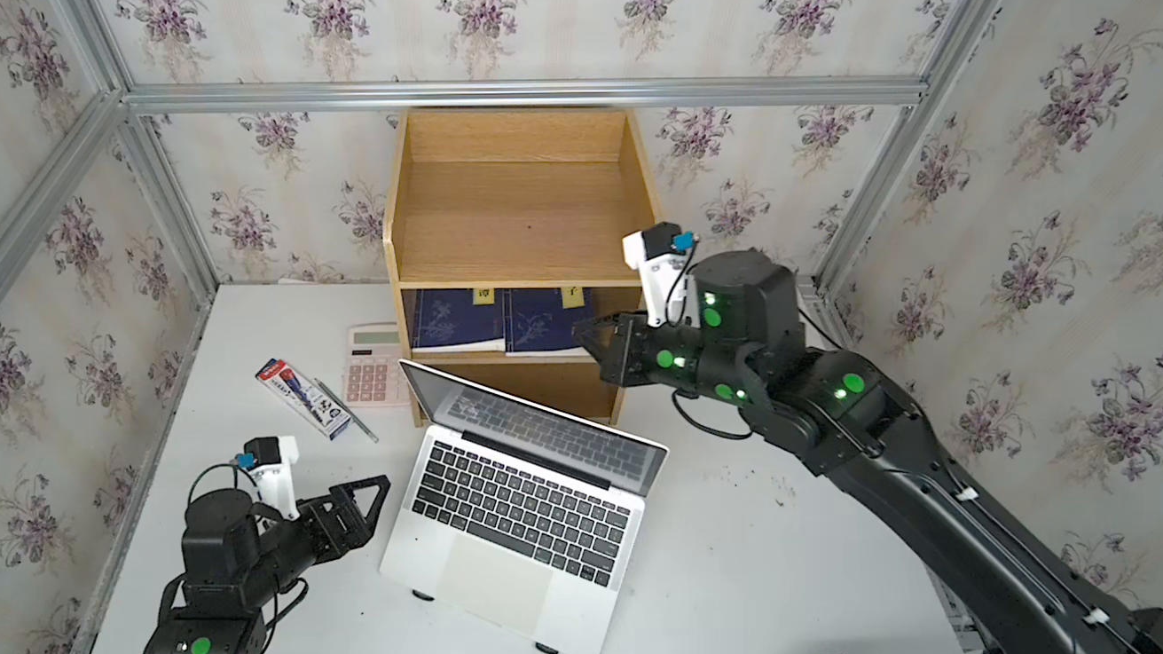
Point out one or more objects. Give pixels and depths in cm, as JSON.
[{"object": "pink calculator", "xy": [377, 374], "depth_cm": 106.9}]
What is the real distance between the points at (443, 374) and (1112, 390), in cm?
75.1
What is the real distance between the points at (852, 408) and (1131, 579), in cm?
55.3
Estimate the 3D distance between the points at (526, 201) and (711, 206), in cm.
44.3
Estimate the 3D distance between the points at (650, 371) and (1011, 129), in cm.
69.0
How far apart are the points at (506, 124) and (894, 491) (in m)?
0.66
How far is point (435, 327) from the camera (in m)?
0.92
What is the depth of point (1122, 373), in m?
0.72
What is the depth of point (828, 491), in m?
0.96
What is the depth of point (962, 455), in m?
0.95
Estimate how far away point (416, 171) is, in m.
0.93
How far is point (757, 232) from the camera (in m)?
1.20
